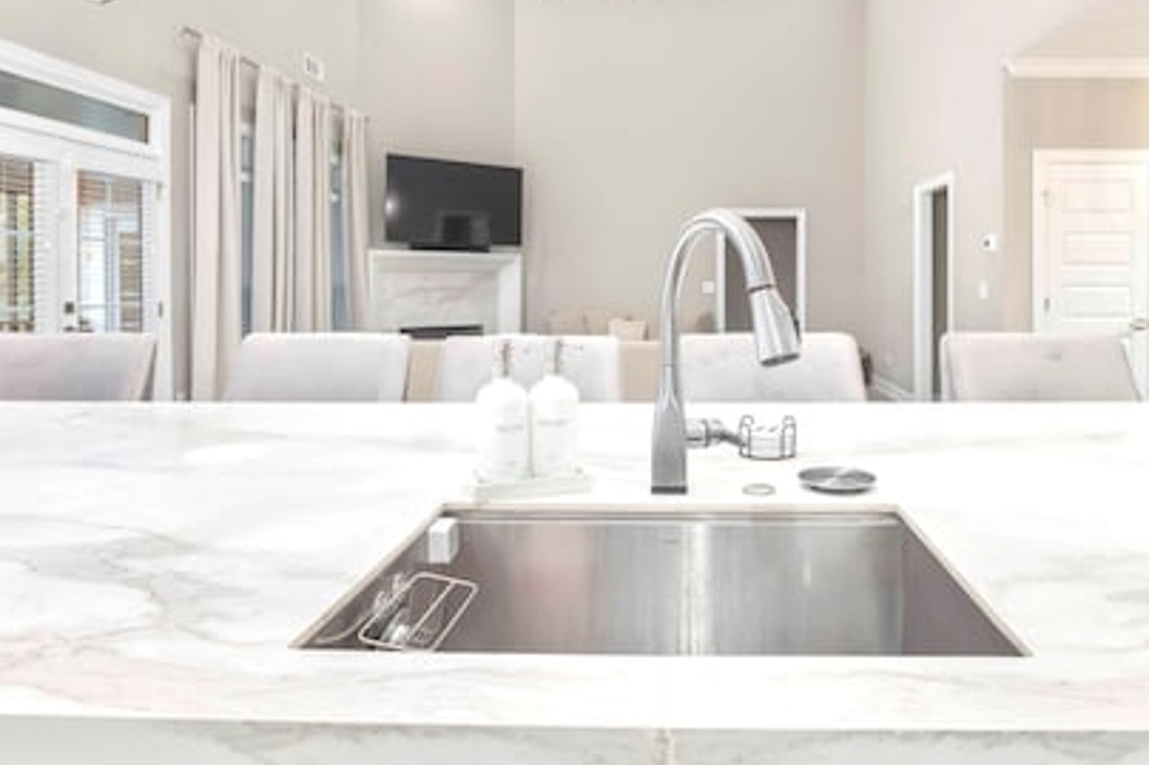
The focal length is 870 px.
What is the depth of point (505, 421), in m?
1.121
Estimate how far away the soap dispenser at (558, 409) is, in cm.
114.4
